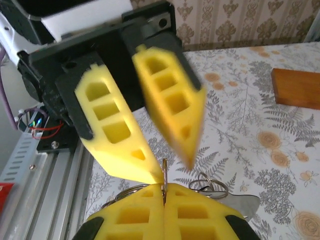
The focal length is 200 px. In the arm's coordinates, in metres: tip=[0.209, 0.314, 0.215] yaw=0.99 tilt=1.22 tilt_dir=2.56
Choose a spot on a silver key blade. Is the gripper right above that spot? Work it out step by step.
Silver key blade: at (244, 204)
Where the gripper would land: (163, 194)
Offset right in the image ≈ 0.114 m
Offset up in the image ≈ 0.067 m (measured in the arm's xy plane; from this camera angle, the point appears below the landing spot)
Image right, in the arm's axes = (cos(yaw), sin(yaw)) = (cos(0.99), sin(0.99)) = (0.549, 0.836)
Image up, in the arm's axes = (-sin(yaw), cos(yaw)) = (-0.836, 0.549)
Move = offset right · image right + offset up · image up = 0.114 · (0.549, 0.836) + 0.067 · (-0.836, 0.549) = (0.007, 0.132) m
Goal = tip + move = (0.209, 0.314) + (0.007, 0.132) = (0.216, 0.446) m
Length of the move = √(0.007² + 0.132²) = 0.132 m
Lined up (within 0.02 m)? 0.132 ≥ 0.02, so no
